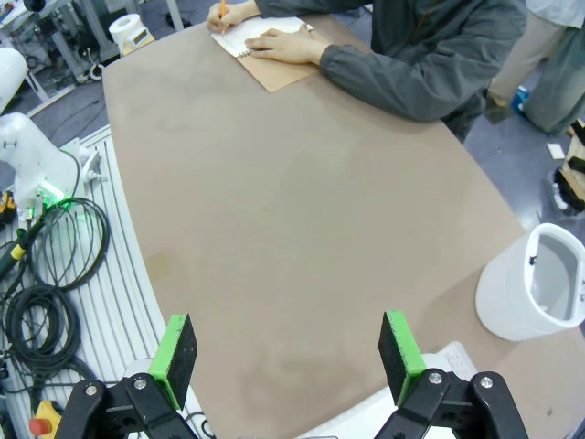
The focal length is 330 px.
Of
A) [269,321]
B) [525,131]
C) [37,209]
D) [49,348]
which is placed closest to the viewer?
[269,321]

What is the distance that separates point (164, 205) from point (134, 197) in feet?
0.208

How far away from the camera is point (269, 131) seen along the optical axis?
57.8 cm

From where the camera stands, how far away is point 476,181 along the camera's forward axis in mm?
528

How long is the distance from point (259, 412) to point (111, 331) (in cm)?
36.9

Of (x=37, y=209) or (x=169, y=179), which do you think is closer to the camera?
(x=169, y=179)

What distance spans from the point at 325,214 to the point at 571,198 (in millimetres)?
1699

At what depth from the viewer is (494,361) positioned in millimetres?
406

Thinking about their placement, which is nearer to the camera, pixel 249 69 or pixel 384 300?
pixel 384 300

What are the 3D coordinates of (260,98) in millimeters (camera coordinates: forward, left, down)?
(612, 65, -254)

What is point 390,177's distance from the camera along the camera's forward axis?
0.534m

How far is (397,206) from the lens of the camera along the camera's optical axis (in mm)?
512

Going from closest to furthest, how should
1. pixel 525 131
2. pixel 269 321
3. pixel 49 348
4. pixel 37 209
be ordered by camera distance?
1. pixel 269 321
2. pixel 49 348
3. pixel 37 209
4. pixel 525 131

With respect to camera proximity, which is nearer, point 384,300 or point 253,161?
point 384,300

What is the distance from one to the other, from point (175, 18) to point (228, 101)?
196.5cm

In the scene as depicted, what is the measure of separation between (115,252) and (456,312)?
0.664 m

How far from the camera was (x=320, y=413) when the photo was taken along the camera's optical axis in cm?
39.4

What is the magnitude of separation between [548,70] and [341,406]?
2.105 m

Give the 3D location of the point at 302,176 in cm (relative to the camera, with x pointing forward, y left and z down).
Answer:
(53.8, -1.4, -8.6)

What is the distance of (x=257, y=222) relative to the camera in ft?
1.664

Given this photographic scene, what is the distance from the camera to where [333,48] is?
1.917ft

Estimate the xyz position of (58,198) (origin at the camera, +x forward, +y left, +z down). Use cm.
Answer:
(66.6, 57.1, -7.3)

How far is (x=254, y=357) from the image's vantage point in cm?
42.8
